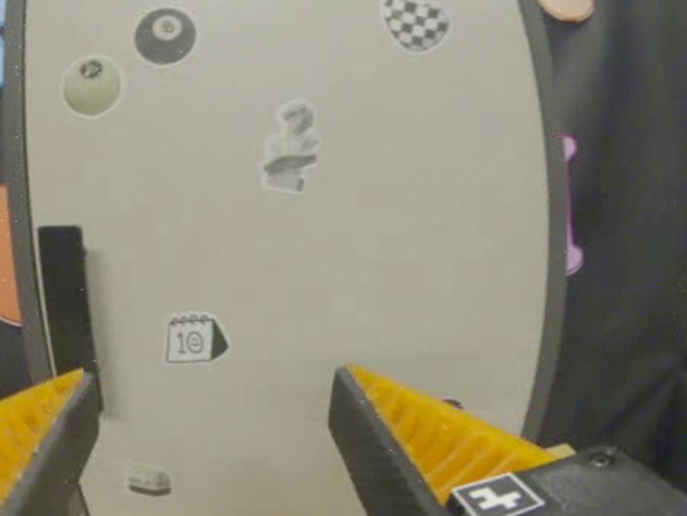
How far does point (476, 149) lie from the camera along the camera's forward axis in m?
0.344

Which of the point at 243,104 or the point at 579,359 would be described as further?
the point at 579,359

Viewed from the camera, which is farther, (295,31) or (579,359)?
(579,359)

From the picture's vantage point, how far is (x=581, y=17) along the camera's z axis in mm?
845

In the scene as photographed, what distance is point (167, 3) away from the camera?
300mm

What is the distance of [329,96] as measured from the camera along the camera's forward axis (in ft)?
1.072

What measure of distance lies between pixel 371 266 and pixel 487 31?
218mm

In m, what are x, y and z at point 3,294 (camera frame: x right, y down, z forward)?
(-0.619, 0.103, 0.773)

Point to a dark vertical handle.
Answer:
[65, 297]

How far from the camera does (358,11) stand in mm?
319

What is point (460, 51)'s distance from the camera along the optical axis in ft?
1.088

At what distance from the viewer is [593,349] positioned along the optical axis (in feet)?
3.249

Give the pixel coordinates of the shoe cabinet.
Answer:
(281,206)

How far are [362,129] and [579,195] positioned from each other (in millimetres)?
760

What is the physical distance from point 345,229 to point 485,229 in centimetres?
10.4

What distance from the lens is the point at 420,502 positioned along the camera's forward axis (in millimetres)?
90

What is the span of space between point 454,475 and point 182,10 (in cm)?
35.7

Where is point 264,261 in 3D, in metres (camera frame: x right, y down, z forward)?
(-0.054, 0.003, 0.341)
